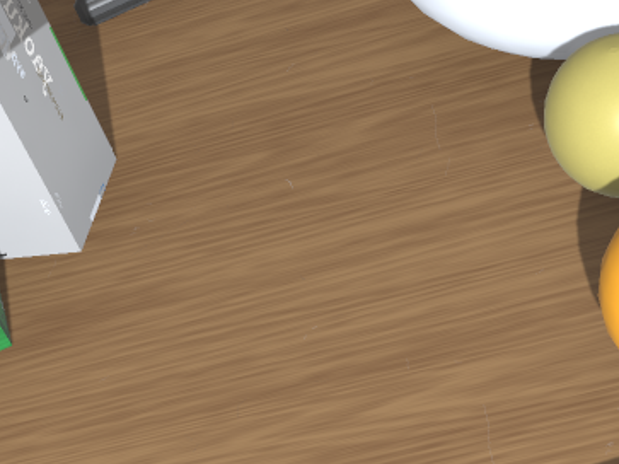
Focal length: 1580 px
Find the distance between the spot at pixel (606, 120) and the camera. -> 52 cm.
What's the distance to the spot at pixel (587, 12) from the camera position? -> 55 cm.
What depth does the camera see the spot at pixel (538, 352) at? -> 51 cm.
